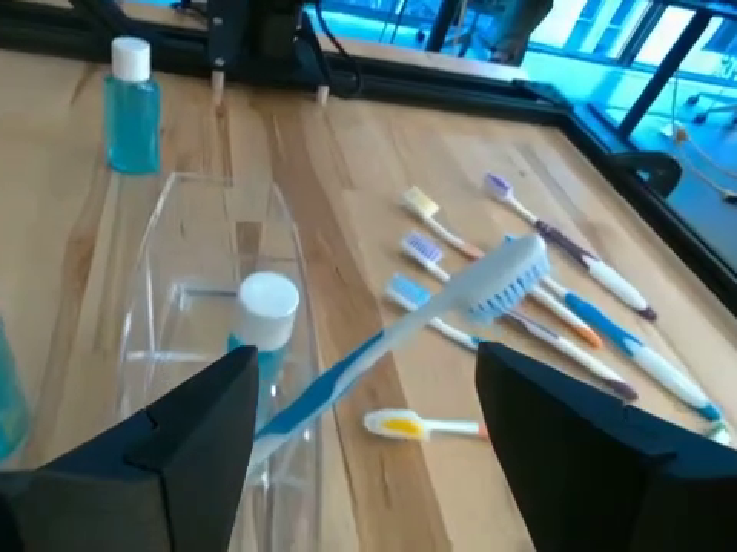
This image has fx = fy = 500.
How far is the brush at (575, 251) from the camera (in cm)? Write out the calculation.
Actual span: about 18.0 cm
Endpoints: (486, 177), (655, 317)
Apparent span = sqrt((655 - 486)^2 + (317 - 177)^2) = 219 px
Depth = focal length * actual span / apparent span = 500 * 18.0 / 219 = 41.1 cm
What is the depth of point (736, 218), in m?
2.548
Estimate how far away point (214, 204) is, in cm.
36.0
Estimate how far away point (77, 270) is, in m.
0.289
